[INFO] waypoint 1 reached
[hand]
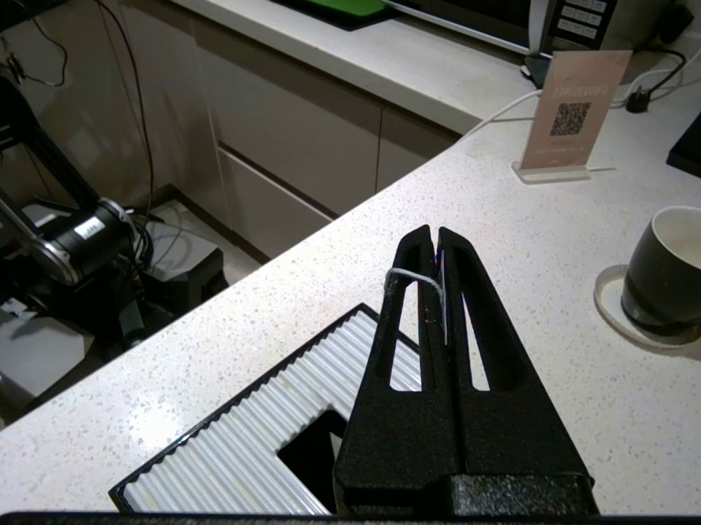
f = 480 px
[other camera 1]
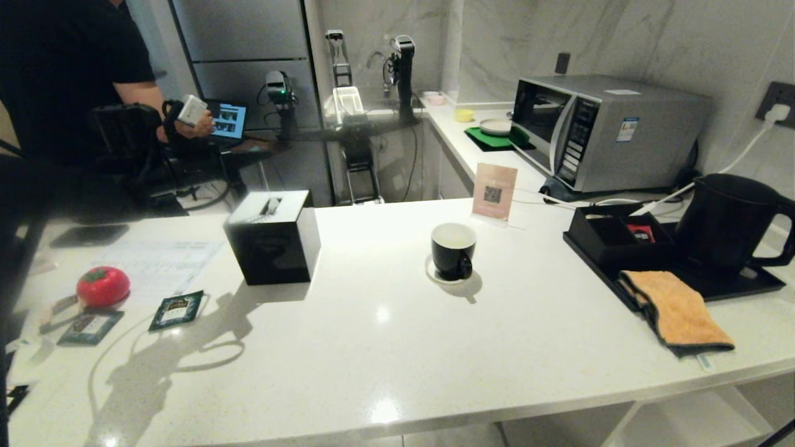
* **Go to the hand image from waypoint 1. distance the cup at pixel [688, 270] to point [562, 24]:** 571 mm
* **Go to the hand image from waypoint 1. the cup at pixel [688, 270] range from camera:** 355 mm
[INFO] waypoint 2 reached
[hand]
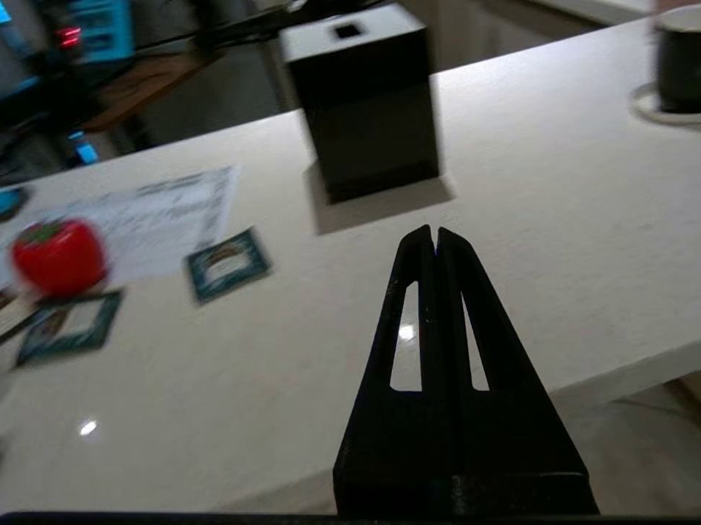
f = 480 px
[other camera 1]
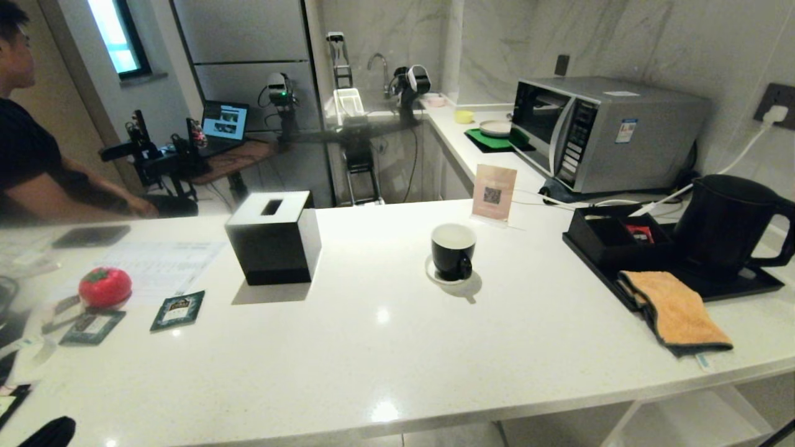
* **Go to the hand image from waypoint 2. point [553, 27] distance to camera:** 1149 mm
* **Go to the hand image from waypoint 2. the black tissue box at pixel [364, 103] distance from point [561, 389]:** 308 mm
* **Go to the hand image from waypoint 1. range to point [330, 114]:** 981 mm
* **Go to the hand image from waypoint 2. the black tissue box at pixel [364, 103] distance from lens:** 452 mm
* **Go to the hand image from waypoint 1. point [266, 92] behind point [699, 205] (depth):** 529 mm
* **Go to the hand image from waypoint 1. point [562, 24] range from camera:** 757 mm
